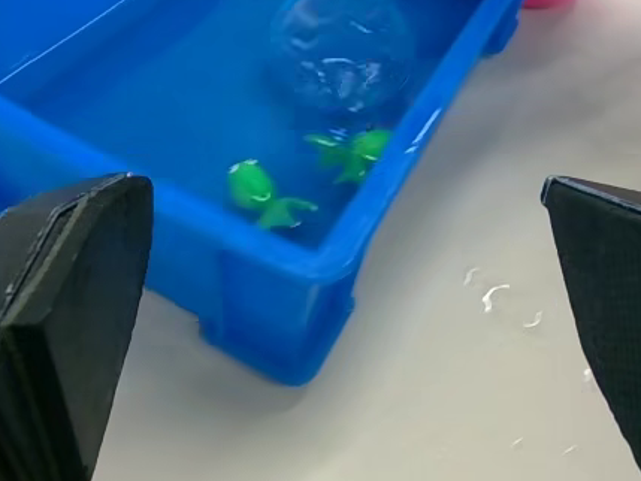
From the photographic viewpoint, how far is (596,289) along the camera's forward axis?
0.276ft

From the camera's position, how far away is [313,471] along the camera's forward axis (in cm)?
20.4

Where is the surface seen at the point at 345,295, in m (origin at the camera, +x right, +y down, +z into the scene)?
(0.009, 0.020, 0.219)

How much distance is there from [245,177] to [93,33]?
0.122 m

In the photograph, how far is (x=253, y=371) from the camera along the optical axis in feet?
0.722

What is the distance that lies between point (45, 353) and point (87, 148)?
12.2cm

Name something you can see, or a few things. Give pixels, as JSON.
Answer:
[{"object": "hoop", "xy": [339, 45]}]

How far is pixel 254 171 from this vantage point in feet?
0.806

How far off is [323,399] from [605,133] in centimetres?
22.6

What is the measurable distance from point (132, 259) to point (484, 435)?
172 mm

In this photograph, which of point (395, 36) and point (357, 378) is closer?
point (357, 378)

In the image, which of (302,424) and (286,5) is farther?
(286,5)

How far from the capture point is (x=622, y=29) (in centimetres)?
39.2

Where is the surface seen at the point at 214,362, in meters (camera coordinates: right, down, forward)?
(-0.040, 0.045, 0.220)

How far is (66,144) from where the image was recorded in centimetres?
16.9

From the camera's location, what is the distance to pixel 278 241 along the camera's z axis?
0.531 ft

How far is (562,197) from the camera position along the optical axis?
0.092 metres

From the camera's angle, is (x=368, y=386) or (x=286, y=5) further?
(x=286, y=5)
